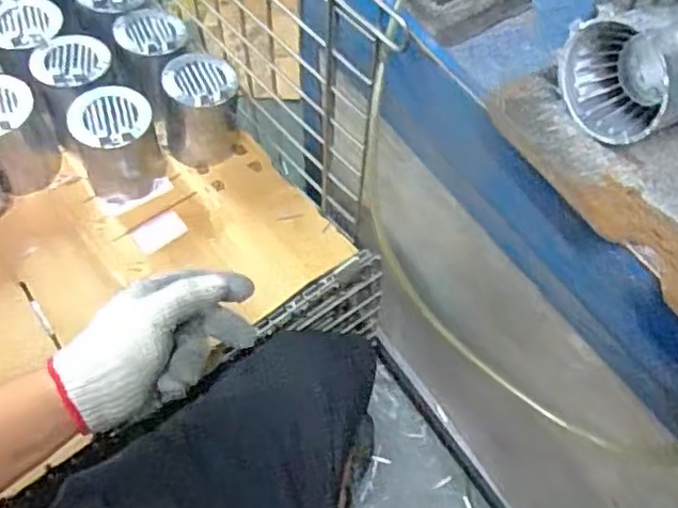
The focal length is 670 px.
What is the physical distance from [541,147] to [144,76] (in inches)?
19.89

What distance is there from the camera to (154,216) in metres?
0.82

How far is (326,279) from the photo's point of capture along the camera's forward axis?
0.81 m

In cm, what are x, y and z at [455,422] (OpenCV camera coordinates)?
(18.7, 26.6, 106.7)

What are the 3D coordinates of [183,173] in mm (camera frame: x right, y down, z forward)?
(-194, -103, 846)

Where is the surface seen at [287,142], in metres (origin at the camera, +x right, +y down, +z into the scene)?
(-0.064, -0.144, 0.854)

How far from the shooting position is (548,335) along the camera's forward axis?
2.171ft

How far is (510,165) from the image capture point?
55.3 centimetres

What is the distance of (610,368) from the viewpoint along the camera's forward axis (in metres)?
0.59

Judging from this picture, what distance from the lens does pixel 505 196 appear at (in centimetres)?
59.3

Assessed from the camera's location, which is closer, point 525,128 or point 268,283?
point 525,128

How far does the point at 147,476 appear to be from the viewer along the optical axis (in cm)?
58.0

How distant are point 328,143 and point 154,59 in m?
0.24

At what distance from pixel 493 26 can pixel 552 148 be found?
30.3 cm

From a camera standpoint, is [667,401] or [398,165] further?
[398,165]

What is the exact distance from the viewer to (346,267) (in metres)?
0.82

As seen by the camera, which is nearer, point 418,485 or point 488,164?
point 488,164

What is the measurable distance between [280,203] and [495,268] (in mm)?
296

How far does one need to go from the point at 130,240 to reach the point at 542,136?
0.51m

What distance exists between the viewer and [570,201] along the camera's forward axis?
0.47m

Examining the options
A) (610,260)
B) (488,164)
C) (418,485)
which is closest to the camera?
(610,260)

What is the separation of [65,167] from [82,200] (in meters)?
0.05

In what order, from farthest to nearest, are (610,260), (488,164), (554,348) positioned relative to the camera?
(554,348) > (488,164) > (610,260)
